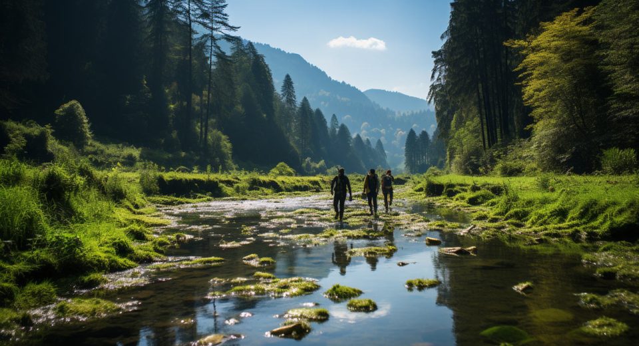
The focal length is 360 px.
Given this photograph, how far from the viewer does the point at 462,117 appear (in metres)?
47.8

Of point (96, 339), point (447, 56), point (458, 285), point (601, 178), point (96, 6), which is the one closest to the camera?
point (96, 339)

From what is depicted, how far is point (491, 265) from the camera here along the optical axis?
7883 mm

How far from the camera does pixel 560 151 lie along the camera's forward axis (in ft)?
75.4

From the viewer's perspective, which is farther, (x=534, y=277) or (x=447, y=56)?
(x=447, y=56)

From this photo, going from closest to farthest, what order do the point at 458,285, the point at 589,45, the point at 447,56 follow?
the point at 458,285
the point at 589,45
the point at 447,56

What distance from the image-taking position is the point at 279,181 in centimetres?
4066

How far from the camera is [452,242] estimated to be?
35.8ft

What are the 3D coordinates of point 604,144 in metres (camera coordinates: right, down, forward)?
(15.81, -1.57, 19.69)

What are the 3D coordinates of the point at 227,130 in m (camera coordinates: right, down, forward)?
(-18.69, -8.57, 72.00)

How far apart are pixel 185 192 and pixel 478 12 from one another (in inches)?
1293

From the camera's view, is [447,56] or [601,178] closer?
[601,178]

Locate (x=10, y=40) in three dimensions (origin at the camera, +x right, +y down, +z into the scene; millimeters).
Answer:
(-29709, -12696, 34125)

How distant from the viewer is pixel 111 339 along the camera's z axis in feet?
15.2

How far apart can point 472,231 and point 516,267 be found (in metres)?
4.77

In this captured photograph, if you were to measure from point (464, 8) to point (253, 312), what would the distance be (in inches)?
1561

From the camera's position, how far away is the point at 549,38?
77.5ft

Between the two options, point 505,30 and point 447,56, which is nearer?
point 505,30

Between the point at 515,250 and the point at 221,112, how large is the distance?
6237 cm

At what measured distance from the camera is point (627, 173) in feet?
50.1

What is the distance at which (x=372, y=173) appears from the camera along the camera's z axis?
59.0 ft

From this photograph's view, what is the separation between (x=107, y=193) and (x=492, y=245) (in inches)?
593

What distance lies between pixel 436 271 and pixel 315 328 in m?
3.73
